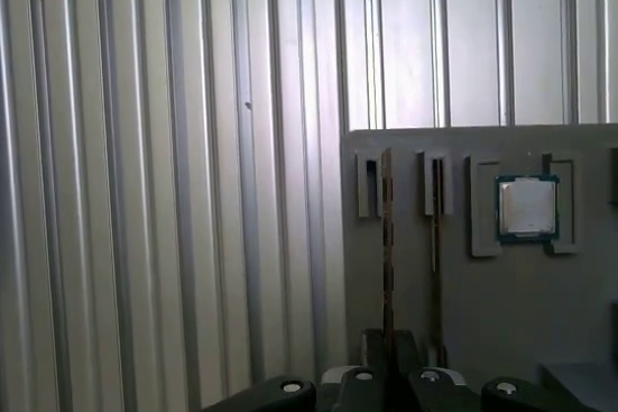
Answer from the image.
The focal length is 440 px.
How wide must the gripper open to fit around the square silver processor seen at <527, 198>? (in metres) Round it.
Best guess: 0.03 metres.
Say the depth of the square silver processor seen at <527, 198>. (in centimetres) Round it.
Roughly 25 centimetres.
